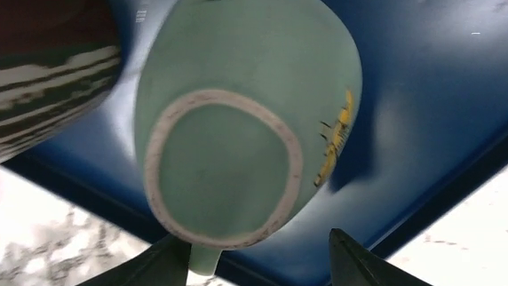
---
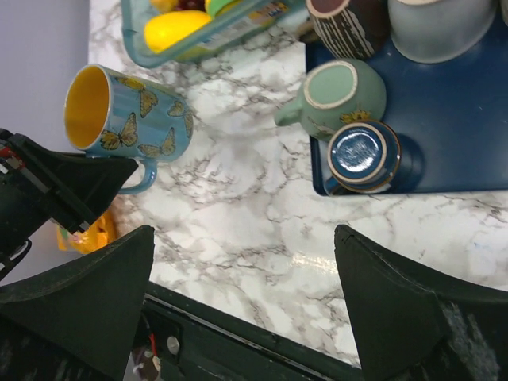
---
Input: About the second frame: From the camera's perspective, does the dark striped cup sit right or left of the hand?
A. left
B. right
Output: B
